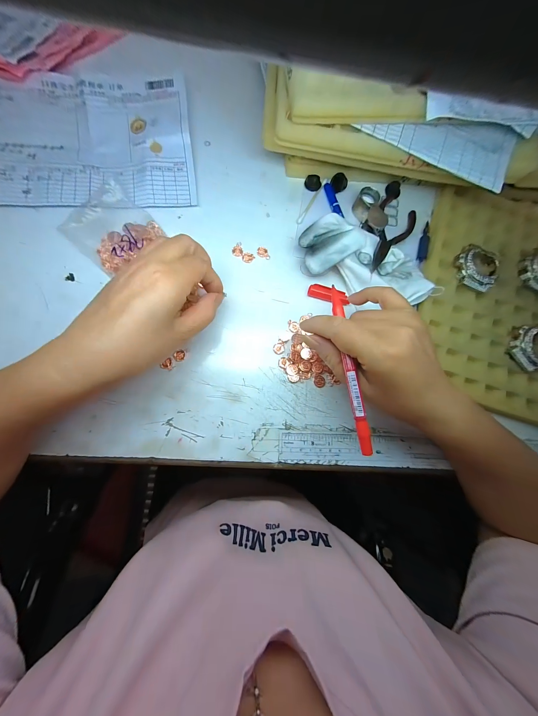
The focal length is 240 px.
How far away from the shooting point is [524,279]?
0.28 m

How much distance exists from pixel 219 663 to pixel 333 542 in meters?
0.12

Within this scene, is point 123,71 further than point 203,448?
Yes

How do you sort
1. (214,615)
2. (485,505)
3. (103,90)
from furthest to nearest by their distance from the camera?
(103,90)
(485,505)
(214,615)

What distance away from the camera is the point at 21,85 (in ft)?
0.80

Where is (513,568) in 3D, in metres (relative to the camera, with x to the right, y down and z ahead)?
(0.198, 0.171, 0.197)

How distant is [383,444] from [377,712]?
16.9cm

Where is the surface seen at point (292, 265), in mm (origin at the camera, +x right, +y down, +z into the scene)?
(26, -102, 268)

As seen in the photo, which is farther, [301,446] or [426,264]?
[426,264]

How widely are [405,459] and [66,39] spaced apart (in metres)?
0.57

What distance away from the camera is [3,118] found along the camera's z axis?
0.801ft

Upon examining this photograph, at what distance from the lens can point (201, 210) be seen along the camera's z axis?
0.856 ft

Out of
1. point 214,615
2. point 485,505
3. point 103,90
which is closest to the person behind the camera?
point 214,615

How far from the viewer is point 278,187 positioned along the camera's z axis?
28.2 cm

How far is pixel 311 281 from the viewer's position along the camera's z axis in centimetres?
26.8

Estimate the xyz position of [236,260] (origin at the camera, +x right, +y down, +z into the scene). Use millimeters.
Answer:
(-35, -104, 260)

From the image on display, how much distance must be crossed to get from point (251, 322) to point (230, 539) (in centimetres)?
20.1

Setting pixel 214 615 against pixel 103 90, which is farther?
pixel 103 90

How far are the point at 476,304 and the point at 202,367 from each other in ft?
1.00

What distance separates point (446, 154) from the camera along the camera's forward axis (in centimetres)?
22.6

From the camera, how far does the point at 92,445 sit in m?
0.22

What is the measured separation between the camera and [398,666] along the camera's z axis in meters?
0.15

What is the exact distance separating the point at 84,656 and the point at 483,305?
0.43 meters
